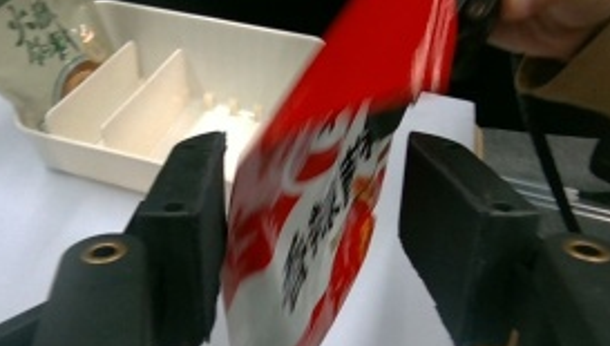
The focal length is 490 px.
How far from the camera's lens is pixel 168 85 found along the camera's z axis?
1.405 feet

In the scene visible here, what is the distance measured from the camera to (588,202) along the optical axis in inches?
54.32

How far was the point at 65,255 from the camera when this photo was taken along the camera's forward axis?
0.237ft

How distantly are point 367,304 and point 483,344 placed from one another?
0.250m

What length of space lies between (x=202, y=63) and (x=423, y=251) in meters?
0.377

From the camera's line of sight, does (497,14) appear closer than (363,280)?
Yes

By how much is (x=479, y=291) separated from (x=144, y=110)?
0.361m

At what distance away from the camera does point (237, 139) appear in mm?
444

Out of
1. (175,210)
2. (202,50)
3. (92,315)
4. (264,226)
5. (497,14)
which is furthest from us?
(202,50)

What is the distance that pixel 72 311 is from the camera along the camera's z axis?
0.199 feet

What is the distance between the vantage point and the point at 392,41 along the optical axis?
113 millimetres

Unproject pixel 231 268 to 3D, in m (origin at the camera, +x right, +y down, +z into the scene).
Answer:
(-0.018, 0.023, 0.114)

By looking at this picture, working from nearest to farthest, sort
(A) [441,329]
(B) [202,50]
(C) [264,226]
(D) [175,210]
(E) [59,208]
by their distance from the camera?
(D) [175,210] → (C) [264,226] → (A) [441,329] → (E) [59,208] → (B) [202,50]

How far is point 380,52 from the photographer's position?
112 mm

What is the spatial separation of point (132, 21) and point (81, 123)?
0.106 metres

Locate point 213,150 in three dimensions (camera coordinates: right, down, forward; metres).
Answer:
(-0.020, -0.005, 0.105)

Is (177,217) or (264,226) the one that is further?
(264,226)

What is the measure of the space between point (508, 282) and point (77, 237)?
1.117ft

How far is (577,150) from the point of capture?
5.031 ft

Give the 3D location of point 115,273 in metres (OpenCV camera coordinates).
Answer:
(-0.028, 0.015, 0.069)

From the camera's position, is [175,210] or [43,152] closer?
[175,210]

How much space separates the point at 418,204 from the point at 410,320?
0.243m

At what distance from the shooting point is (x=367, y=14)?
11.2 centimetres
